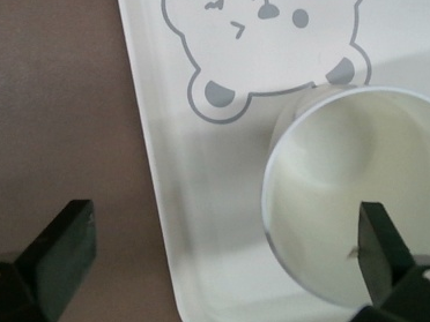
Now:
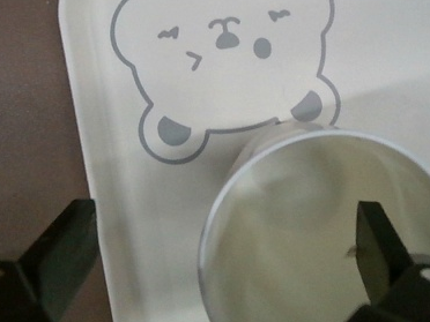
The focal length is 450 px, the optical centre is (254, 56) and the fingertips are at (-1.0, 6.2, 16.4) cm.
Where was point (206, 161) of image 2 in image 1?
[249, 120]
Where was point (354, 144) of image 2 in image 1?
[387, 100]
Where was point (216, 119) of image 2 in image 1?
[258, 83]
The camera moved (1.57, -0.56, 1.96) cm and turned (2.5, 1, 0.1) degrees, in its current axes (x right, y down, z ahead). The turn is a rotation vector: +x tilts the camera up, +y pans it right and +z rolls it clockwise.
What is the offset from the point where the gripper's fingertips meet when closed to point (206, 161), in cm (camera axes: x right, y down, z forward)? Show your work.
Match in image 1: (249, 120)
Lens distortion: small
Corrected for the turn = (249, 120) rotated by (-2.5, -1, -0.1) degrees = (241, 140)
Parallax in x = 241 − 206 = 35 px
Pixels from centre = 241 − 254 = -13 px
Depth = (focal length × move right − pixels from centre × move ahead) ÷ parallax = (450 × 1.57 − (-13) × 1.96) ÷ 35 = (706.5 − (-25.48)) ÷ 35 = 731.98 ÷ 35 = 20.9 cm
Right of the camera = (x − centre x) × depth ÷ focal length = (206 − 254) × 20.9 ÷ 450 = -2.2 cm
Down from the camera = (y − centre y) × depth ÷ focal length = (161 − 56) × 20.9 ÷ 450 = 4.9 cm
From the fingertips = (right, down, depth) − fingertips = (-2.2, 4.9, 20.9) − (-1.0, 6.2, 16.4) = (-1.2, -1.3, 4.5) cm
If I closed now, would that point be between the fingertips? no
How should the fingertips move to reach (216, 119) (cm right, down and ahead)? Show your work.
Match in image 1: (258, 83)
Lens distortion: small
Corrected for the turn = (258, 83) rotated by (-2.5, -1, -0.1) degrees = (250, 103)
Parallax in x = 250 − 216 = 34 px
Pixels from centre = 250 − 254 = -4 px
Depth = (focal length × move right − pixels from centre × move ahead) ÷ parallax = (450 × 1.57 − (-4) × 1.96) ÷ 34 = (706.5 − (-7.84)) ÷ 34 = 714.34 ÷ 34 = 21.0 cm
Right of the camera = (x − centre x) × depth ÷ focal length = (216 − 254) × 21.0 ÷ 450 = -1.8 cm
Down from the camera = (y − centre y) × depth ÷ focal length = (119 − 56) × 21.0 ÷ 450 = 2.9 cm
From the fingertips = (right, down, depth) − fingertips = (-1.8, 2.9, 21.0) − (-1.0, 6.2, 16.4) = (-0.8, -3.3, 4.6) cm
If I closed now, would that point be between the fingertips? no
